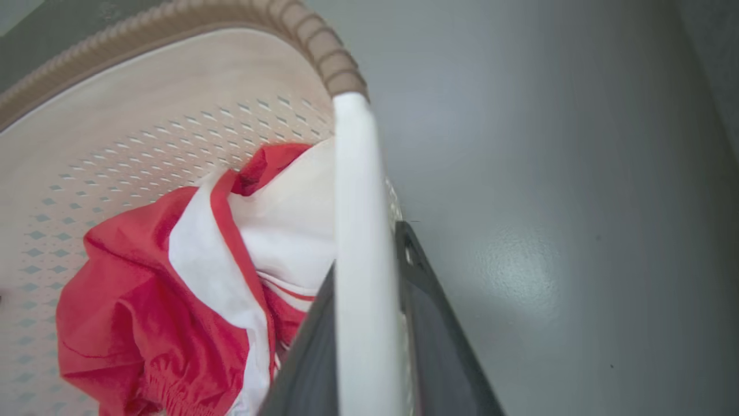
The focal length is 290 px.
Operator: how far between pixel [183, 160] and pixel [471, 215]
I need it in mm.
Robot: 206 mm
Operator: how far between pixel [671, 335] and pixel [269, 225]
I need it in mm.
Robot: 241 mm
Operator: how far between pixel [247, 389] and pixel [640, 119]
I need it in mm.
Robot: 301 mm
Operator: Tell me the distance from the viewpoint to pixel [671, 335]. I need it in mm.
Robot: 156 mm
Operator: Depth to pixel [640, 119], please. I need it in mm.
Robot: 182 mm
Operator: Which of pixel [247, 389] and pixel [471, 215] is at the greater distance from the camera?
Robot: pixel [471, 215]
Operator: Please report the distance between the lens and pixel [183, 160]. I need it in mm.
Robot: 194 mm
